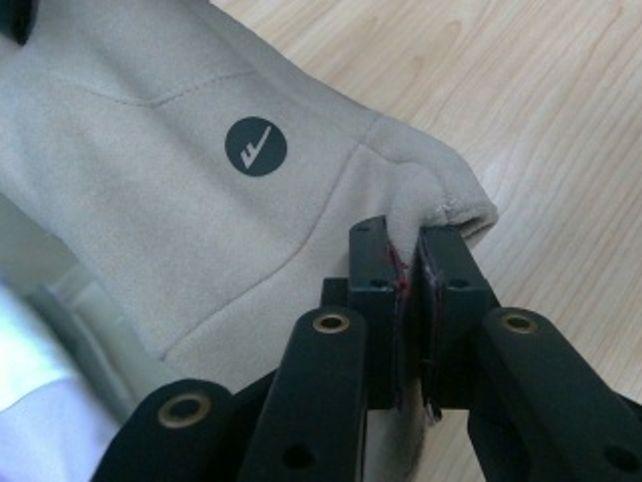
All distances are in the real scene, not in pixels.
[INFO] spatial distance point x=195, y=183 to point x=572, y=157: 19.4 cm.
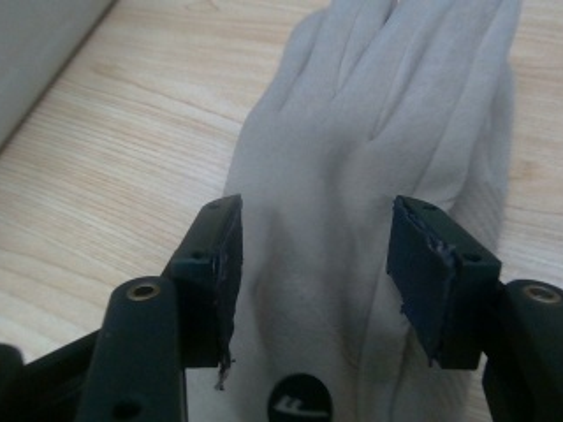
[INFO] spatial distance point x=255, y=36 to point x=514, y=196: 14.2 cm.
